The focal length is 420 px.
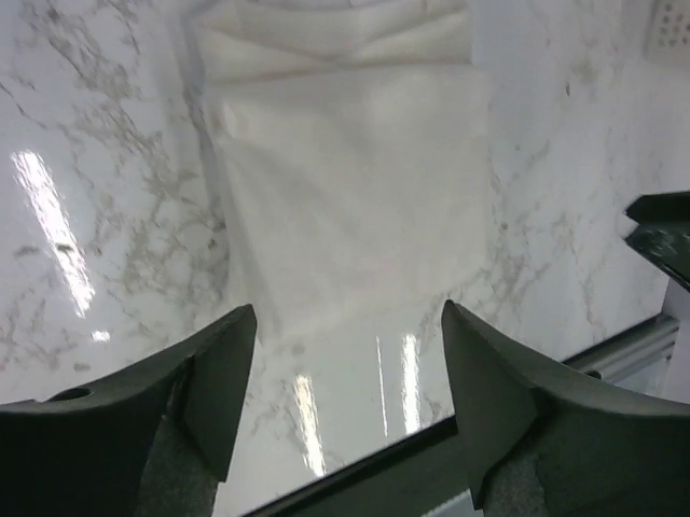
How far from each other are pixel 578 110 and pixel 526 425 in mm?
456

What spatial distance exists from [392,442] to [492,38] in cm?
42.5

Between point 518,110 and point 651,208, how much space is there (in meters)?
0.201

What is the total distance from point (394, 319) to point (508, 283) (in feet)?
0.498

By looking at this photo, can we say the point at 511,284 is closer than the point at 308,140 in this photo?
No

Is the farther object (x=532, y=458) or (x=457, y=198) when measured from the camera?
(x=457, y=198)

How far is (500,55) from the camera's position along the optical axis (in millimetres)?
371

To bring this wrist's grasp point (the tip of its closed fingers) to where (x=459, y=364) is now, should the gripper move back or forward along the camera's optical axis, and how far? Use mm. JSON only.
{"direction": "back", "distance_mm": 27}

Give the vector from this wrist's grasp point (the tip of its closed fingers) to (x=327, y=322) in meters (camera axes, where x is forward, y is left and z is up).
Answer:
(0.181, 0.017, -0.030)

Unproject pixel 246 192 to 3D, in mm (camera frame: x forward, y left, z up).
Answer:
(273, 68, 44)

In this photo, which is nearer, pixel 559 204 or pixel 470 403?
pixel 470 403

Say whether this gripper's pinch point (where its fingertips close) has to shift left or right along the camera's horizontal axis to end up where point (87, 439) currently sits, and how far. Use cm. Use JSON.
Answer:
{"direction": "left", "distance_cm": 3.3}

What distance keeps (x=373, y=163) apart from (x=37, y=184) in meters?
0.214

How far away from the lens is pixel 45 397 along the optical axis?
11.65 inches

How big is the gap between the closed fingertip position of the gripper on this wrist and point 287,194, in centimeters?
15.3

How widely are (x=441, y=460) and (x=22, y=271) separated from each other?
1.596ft

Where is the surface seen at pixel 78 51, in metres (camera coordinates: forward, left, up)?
(0.240, 0.157, 0.120)

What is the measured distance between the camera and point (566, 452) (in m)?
0.062

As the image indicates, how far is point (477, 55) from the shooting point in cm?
35.9

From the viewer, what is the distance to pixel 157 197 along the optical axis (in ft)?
0.936

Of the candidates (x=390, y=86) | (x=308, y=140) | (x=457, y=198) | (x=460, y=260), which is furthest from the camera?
(x=460, y=260)

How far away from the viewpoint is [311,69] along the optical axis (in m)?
0.300

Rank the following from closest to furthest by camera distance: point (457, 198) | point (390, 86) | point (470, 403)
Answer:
point (470, 403) < point (390, 86) < point (457, 198)

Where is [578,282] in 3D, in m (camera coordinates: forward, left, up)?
(0.541, -0.293, -0.029)

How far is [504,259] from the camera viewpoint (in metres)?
0.462

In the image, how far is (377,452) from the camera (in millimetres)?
478

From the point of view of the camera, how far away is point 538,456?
0.234 ft
